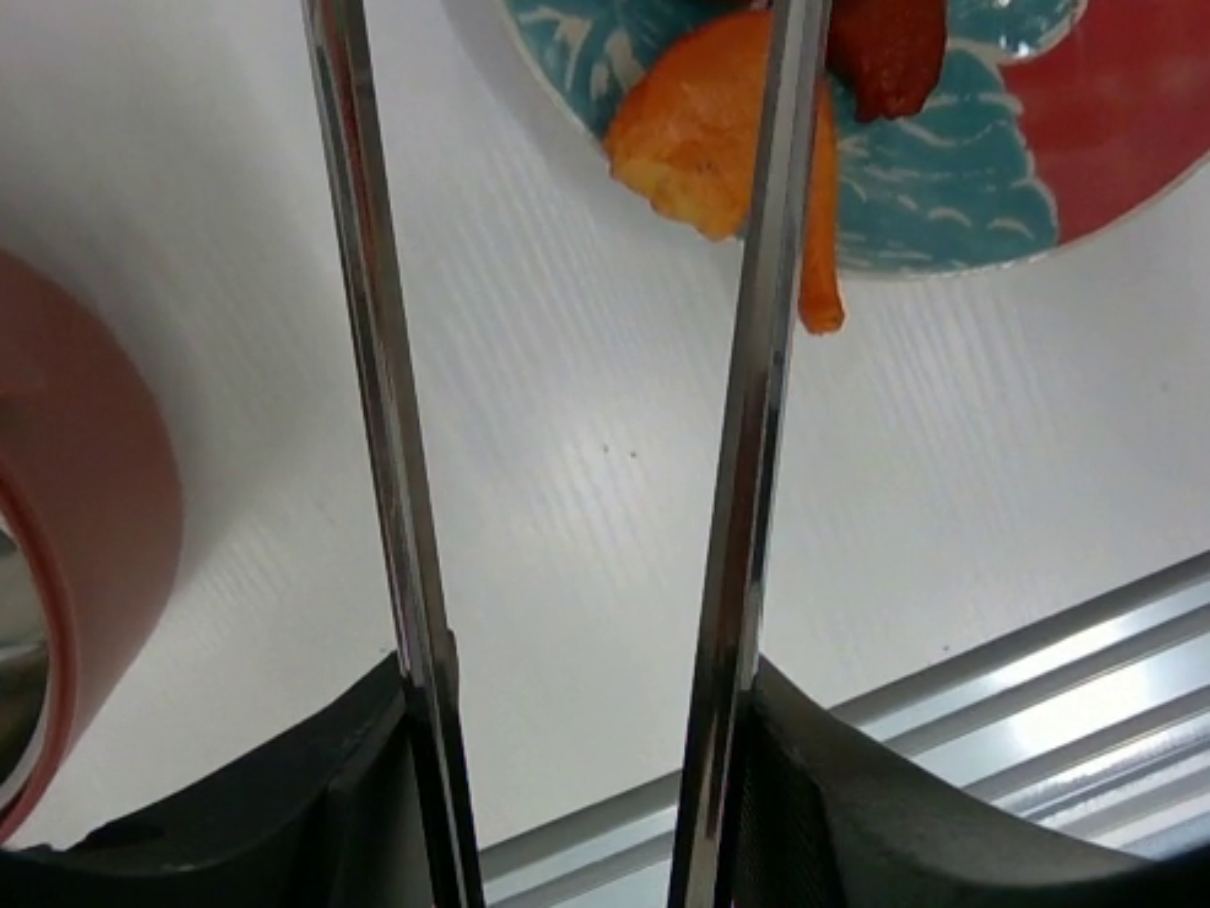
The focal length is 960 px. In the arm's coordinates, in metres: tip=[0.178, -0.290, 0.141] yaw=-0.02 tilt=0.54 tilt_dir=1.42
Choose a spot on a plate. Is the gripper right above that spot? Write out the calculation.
Plate: at (1105, 60)
Spot straight below the gripper: (545, 447)
Gap right in the image ≈ 0.136 m
Gap up in the image ≈ 0.097 m
Image right, in the arm's axes = (cos(yaw), sin(yaw)) = (cos(-0.02), sin(-0.02)) = (1.000, -0.020)
Image up, in the arm's axes = (-sin(yaw), cos(yaw)) = (0.020, 1.000)
Move = gap right × image right + gap up × image up = 0.136 × (1.000, -0.020) + 0.097 × (0.020, 1.000) = (0.138, 0.094) m
Target = tip + move = (0.178, -0.290) + (0.138, 0.094) = (0.316, -0.196) m
Distance to move = √(0.138² + 0.094²) = 0.167 m
Lined up (within 0.02 m)? 0.167 ≥ 0.02, so no
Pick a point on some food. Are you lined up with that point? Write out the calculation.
Food: at (685, 128)
Spot straight below the gripper: (545, 447)
Gap right in the image ≈ 0.029 m
Gap up in the image ≈ 0.080 m
Image right, in the arm's axes = (cos(yaw), sin(yaw)) = (cos(-0.02), sin(-0.02)) = (1.000, -0.020)
Image up, in the arm's axes = (-sin(yaw), cos(yaw)) = (0.020, 1.000)
Move = gap right × image right + gap up × image up = 0.029 × (1.000, -0.020) + 0.080 × (0.020, 1.000) = (0.031, 0.079) m
Target = tip + move = (0.178, -0.290) + (0.031, 0.079) = (0.209, -0.211) m
Distance to move = √(0.031² + 0.079²) = 0.085 m
Lined up (within 0.02 m)? 0.085 ≥ 0.02, so no
